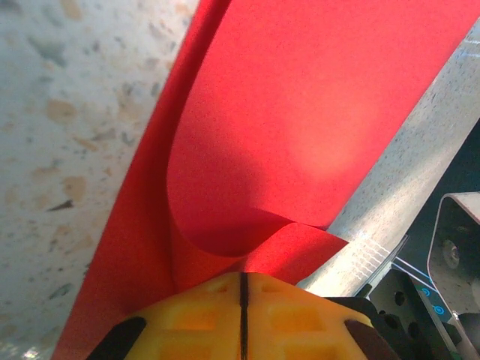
- Say the move that gets the fingers lined up with the red sheet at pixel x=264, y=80.
- right: 0.00 m, up: 0.06 m
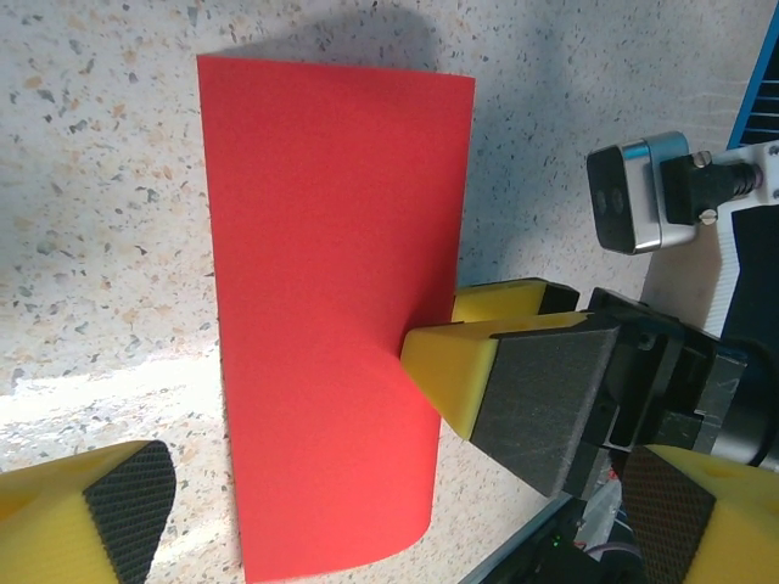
- Say the move that gets the fingers lined up with the red paper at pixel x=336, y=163.
- left: 0.02 m, up: 0.04 m
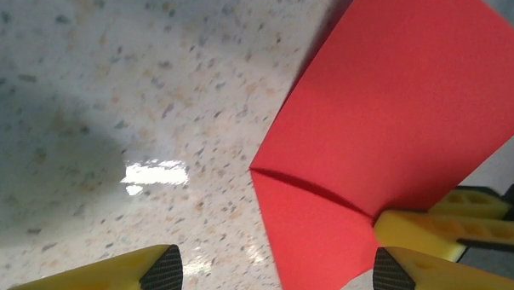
- Say the move that gets the fingers lined up with the red paper sheet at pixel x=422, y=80.
- right: 0.06 m, up: 0.03 m
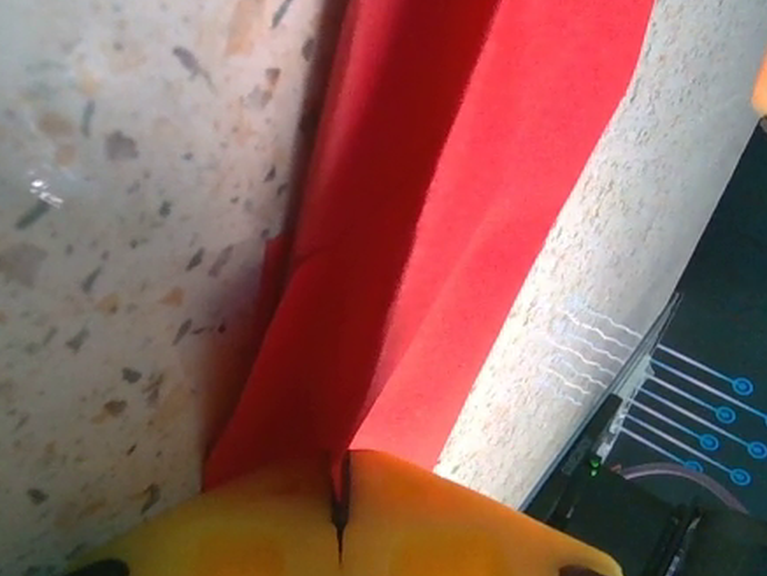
- Say the move that gets the fingers lined up with the red paper sheet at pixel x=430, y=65.
- right: 0.01 m, up: 0.06 m
